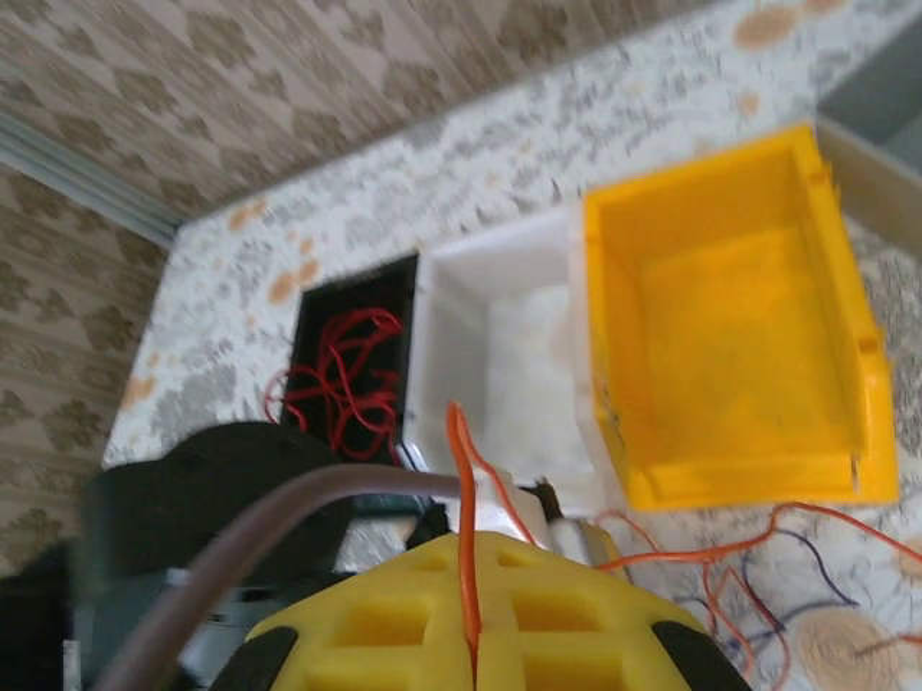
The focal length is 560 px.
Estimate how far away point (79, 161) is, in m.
0.755
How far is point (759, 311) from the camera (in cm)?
33.1
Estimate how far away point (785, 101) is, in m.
0.373
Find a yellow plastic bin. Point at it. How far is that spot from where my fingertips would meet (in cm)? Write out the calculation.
Where the fingertips would meet: at (472, 559), depth ≈ 9.3 cm
Yellow plastic bin: at (741, 373), depth ≈ 32.3 cm
Ahead = object depth − fingertip depth = 32.3 − 9.3 = 23.0 cm
Right of the fingertips ≈ 15.8 cm
Down from the fingertips ≈ -1.9 cm
Distance = √(ahead² + right² + down²) = √(23.0² + 15.8² + (-1.9)²) = 28.0 cm
